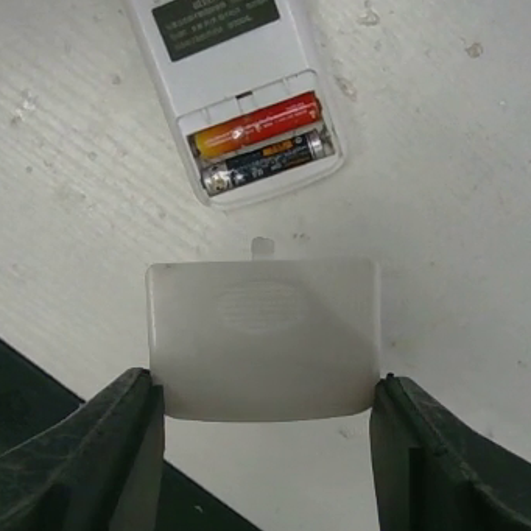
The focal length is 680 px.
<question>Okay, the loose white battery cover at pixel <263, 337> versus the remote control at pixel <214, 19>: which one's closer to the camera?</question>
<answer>The loose white battery cover.</answer>
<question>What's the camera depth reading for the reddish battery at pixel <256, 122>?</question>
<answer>22.2 cm.</answer>
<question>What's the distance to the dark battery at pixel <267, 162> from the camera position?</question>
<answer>22.8 cm.</answer>
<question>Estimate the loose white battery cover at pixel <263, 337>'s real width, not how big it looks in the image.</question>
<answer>4.8 cm.</answer>
